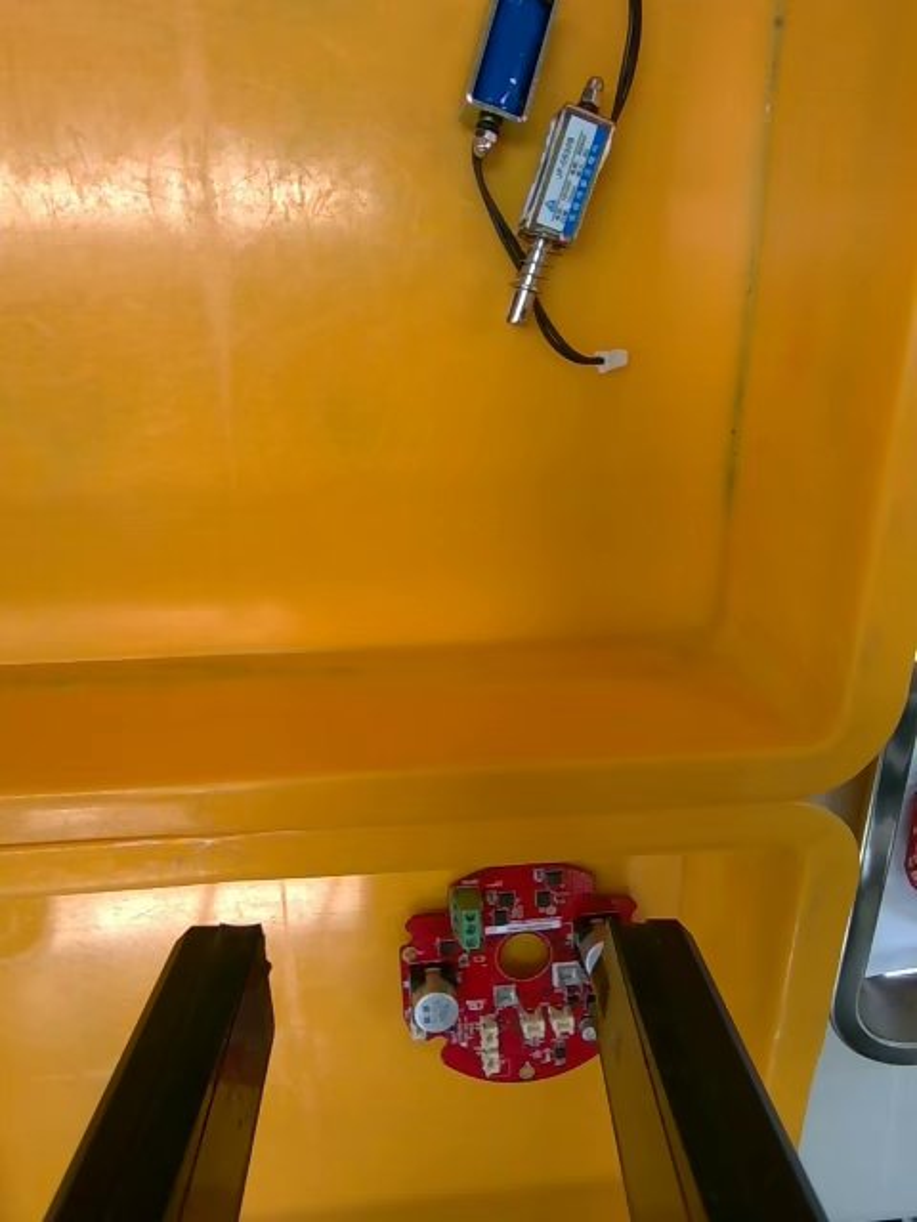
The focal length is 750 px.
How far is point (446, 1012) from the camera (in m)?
0.26
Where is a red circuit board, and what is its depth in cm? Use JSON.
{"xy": [488, 1003], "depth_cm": 27.9}
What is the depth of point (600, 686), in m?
0.22
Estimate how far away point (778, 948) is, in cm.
21.8
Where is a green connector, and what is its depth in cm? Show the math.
Position in the image: (467, 909)
Endpoints: (466, 886), (466, 949)
Size in the image = 949 - 886 = 63 px
Real size ≈ 2.3 cm
Depth = focal length * real size / size in the image = 750 * 2.3 / 63 = 27.4 cm
